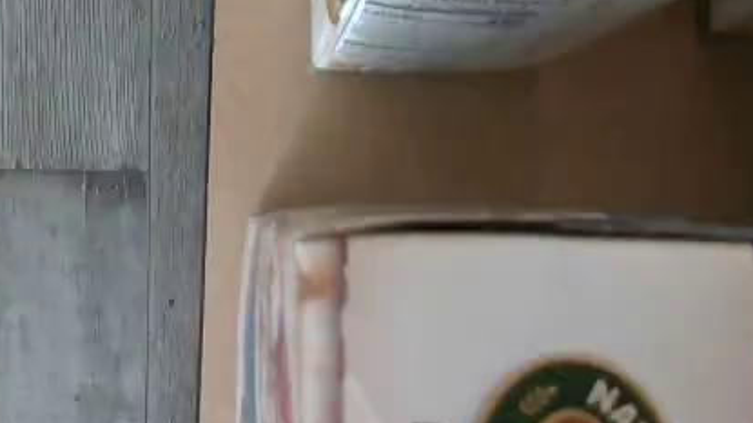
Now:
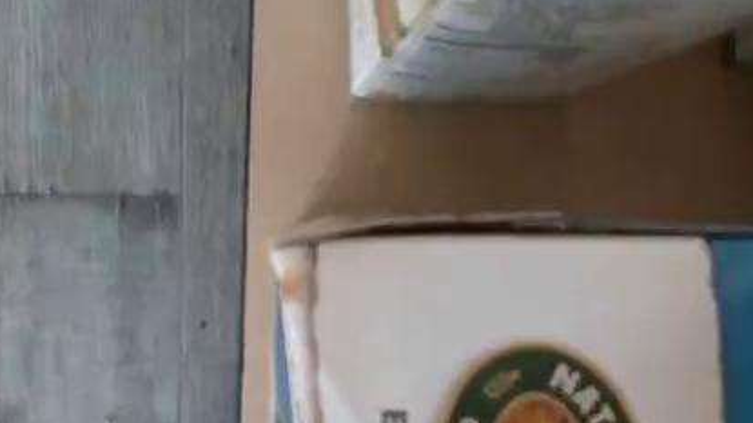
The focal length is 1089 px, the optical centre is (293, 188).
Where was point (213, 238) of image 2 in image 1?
[182, 216]
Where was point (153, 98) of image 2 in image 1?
[121, 73]
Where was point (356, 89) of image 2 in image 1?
[316, 61]
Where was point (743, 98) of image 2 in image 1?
[716, 72]
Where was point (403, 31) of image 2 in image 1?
out of view
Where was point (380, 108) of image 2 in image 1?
[342, 80]
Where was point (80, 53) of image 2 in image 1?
[47, 26]
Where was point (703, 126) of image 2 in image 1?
[674, 100]
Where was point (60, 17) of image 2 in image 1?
out of view
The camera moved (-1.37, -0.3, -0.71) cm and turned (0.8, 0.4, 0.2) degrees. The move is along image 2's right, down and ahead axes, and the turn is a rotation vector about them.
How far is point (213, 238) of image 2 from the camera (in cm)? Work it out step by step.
Same point in image 1: (182, 216)
Lens distortion: small
With the camera's turn undone = (182, 216) rotated by (-0.8, -0.4, -0.2) degrees = (174, 232)
Shift in x = 174 - 213 = -39 px
Pixels from centre = 174 - 293 = -119 px
Depth = (focal length * move right - pixels from centre * move ahead) / shift = (1089 * (-1.37) - (-119) * (-0.71)) / (-39) = (-1491.93 - 84.49) / (-39) = -1576.42 / (-39) = 40.4 cm
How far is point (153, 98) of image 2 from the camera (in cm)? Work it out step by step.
Same point in image 1: (121, 73)
Lens distortion: small
With the camera's turn undone = (121, 73) rotated by (-0.8, -0.4, -0.2) degrees = (113, 89)
Shift in x = 113 - 153 = -40 px
Pixels from centre = 113 - 293 = -180 px
Depth = (focal length * move right - pixels from centre * move ahead) / shift = (1089 * (-1.37) - (-180) * (-0.71)) / (-40) = (-1491.93 - 127.8) / (-40) = -1619.73 / (-40) = 40.5 cm
